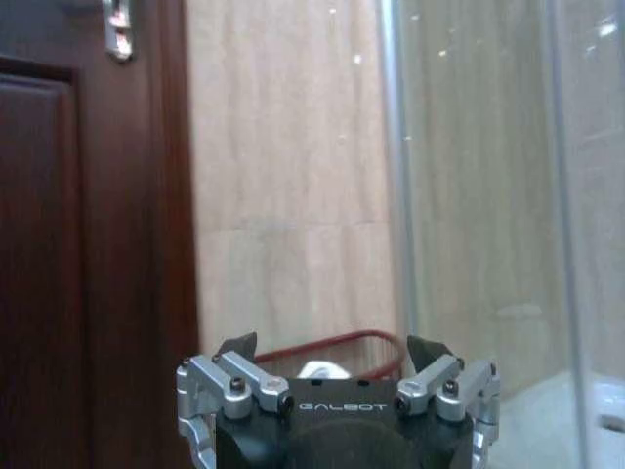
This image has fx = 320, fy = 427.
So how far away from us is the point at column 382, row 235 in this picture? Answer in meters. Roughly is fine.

0.83 metres, roughly.

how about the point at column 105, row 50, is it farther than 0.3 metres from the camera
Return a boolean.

True

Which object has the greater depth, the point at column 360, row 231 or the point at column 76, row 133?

The point at column 360, row 231 is more distant.

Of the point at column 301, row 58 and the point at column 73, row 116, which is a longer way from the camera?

Looks like the point at column 301, row 58.

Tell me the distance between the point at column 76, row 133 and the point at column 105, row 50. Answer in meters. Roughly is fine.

Looks like 0.14 metres.

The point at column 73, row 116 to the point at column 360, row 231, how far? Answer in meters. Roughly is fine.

Estimated: 0.63 metres.

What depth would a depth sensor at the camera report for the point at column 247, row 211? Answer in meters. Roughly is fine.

Its depth is about 0.67 metres.

